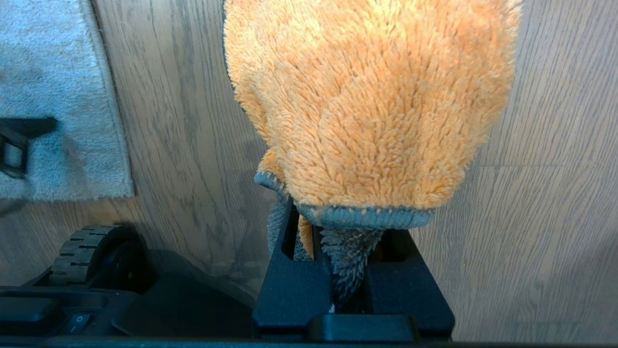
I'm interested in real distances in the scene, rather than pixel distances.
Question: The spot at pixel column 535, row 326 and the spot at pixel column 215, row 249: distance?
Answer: ~0.610 m

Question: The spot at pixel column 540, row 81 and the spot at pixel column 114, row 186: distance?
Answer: ~0.632 m

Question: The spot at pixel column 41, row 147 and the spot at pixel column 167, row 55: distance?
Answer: ~0.236 m

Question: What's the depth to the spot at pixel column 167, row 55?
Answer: Around 0.416 m.

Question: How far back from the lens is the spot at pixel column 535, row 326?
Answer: It's 0.574 m away.

